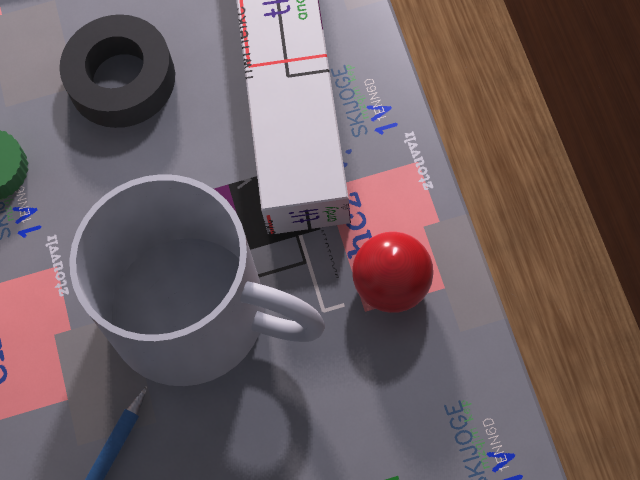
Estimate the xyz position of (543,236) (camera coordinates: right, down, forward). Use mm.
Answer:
(293, -5, 1572)

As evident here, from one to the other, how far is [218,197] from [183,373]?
89 millimetres

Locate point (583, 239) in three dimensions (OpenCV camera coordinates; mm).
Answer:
(344, -1, 1567)

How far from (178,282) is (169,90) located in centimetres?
11.1

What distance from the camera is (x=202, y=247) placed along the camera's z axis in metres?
0.618

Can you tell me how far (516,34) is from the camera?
168.7 cm

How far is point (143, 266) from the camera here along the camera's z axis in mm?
616

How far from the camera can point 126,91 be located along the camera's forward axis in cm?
63.8

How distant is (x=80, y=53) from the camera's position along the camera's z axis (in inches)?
25.53

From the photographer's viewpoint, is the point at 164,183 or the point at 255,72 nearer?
the point at 164,183

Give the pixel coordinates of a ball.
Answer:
(392,272)

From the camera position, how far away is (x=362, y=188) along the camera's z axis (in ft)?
2.065

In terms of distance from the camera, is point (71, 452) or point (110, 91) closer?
point (71, 452)

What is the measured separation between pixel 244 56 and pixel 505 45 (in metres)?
1.113

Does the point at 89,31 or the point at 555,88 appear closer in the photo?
the point at 89,31

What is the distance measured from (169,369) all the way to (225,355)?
0.091 feet

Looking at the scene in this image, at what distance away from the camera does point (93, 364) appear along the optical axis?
60.3 cm

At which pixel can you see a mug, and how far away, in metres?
(175, 279), 0.612 metres

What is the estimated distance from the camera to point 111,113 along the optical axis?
2.088 feet
